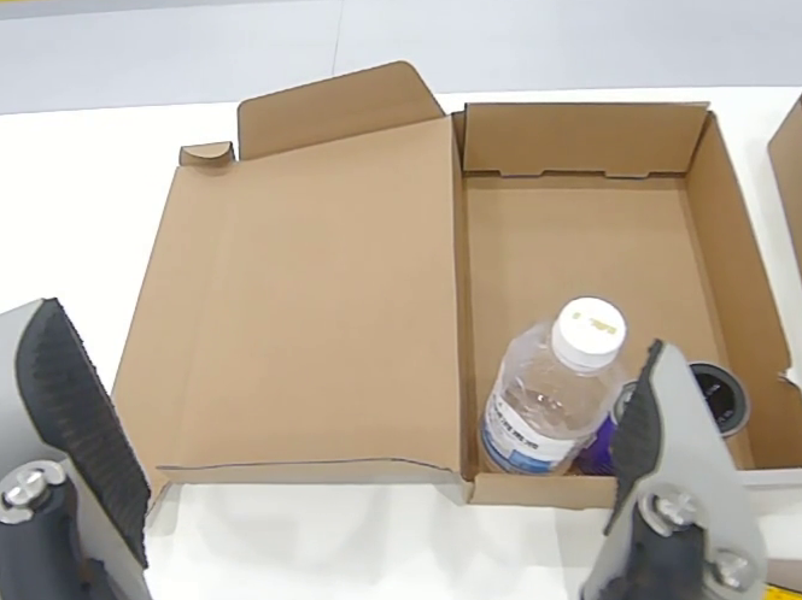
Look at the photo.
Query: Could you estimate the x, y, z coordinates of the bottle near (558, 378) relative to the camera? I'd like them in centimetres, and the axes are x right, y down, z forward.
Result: (8.8, 2.6, 28.5)
